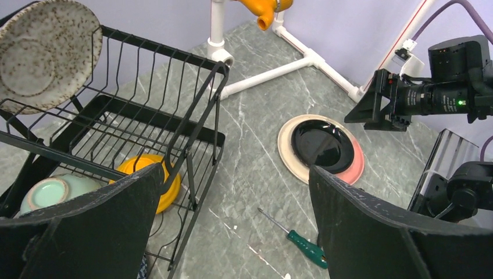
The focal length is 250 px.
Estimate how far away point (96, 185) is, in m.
0.44
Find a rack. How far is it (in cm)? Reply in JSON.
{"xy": [132, 131], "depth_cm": 55.8}
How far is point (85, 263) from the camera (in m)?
0.08
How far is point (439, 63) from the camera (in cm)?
38.9
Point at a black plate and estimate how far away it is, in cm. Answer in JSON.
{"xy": [321, 142], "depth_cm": 60.0}
